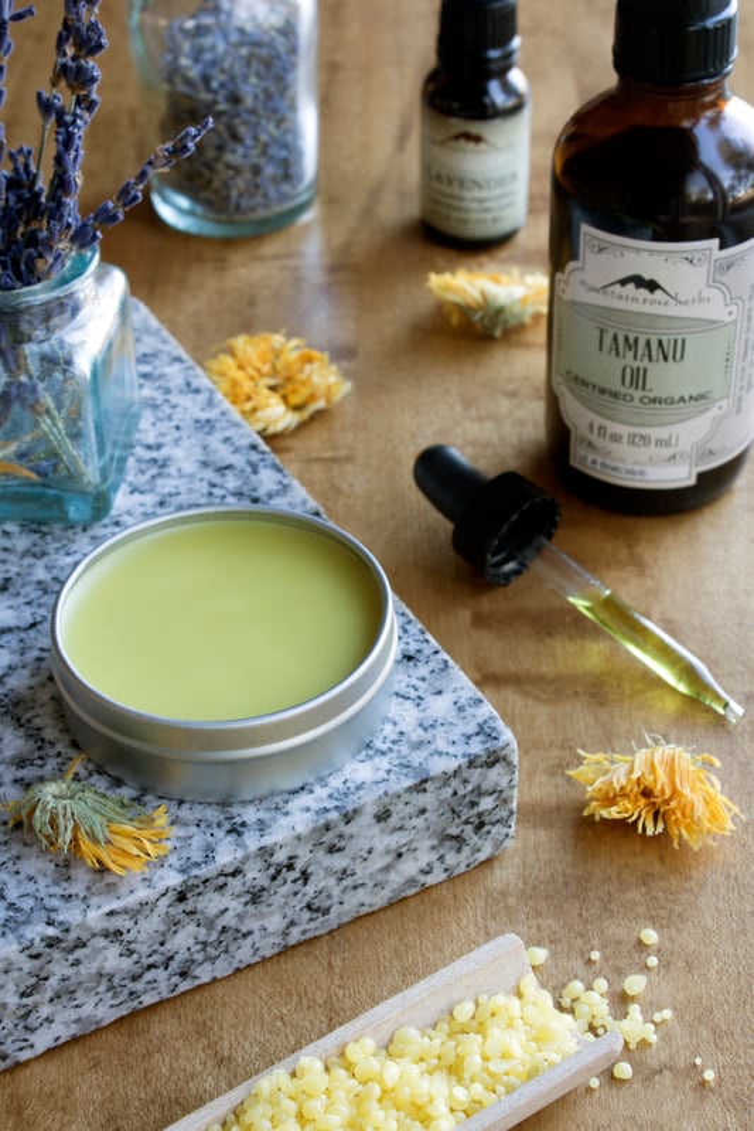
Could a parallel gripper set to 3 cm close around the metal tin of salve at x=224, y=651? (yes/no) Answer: No
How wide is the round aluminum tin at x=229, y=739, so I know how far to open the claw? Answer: 6.4 cm
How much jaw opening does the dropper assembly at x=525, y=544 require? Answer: 2.1 cm
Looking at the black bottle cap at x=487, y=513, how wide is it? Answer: 2.3 cm
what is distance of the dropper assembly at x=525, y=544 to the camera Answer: 55.3 cm
